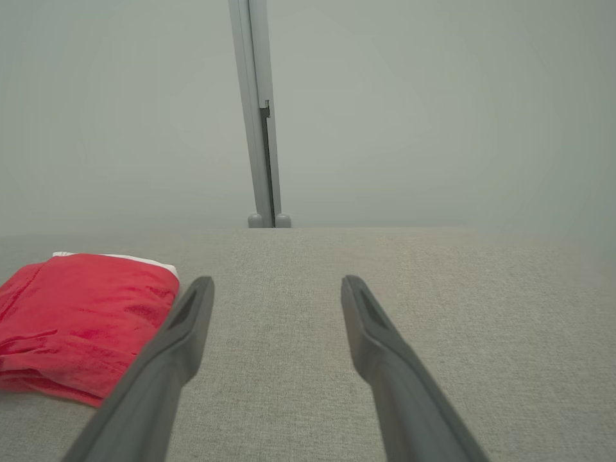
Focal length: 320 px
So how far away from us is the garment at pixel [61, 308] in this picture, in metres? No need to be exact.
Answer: 0.24 metres.
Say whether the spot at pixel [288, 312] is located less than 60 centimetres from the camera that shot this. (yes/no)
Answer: Yes.
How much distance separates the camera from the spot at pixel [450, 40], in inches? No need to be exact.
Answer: 24 inches.
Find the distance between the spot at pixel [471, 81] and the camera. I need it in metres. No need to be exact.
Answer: 0.65 metres.
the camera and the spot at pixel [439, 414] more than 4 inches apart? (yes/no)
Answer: No.
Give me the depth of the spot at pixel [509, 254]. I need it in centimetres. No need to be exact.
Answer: 41 centimetres.
